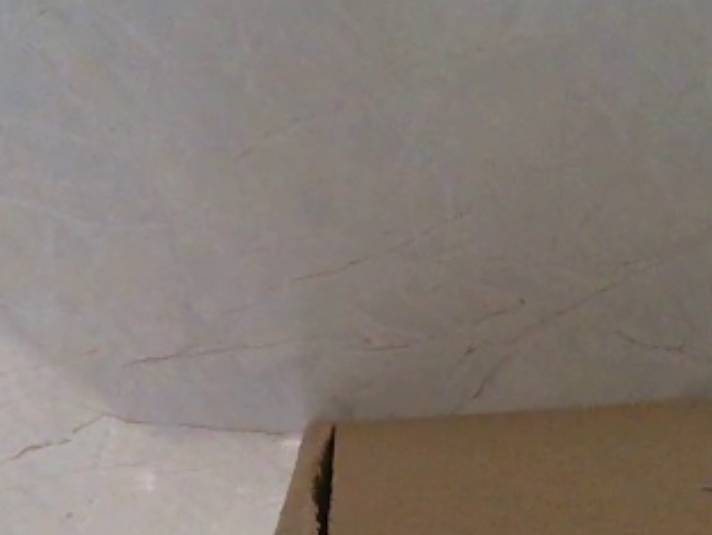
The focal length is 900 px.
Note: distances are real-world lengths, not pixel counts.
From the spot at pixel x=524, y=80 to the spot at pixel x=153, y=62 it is 3 in.
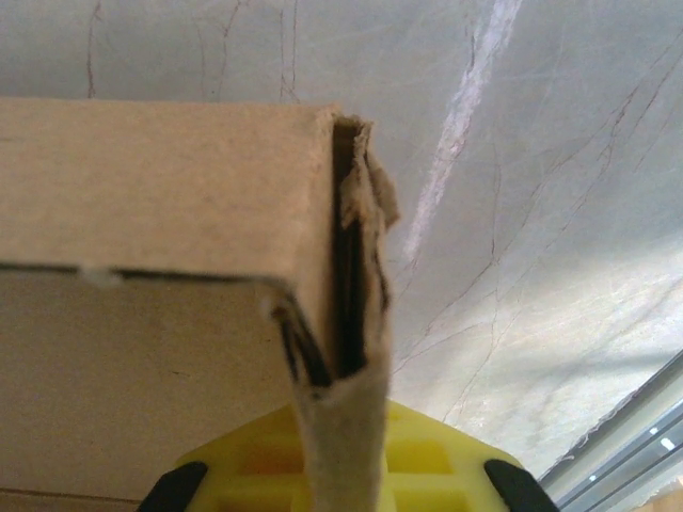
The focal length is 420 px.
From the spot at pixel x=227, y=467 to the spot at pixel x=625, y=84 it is 5 in.
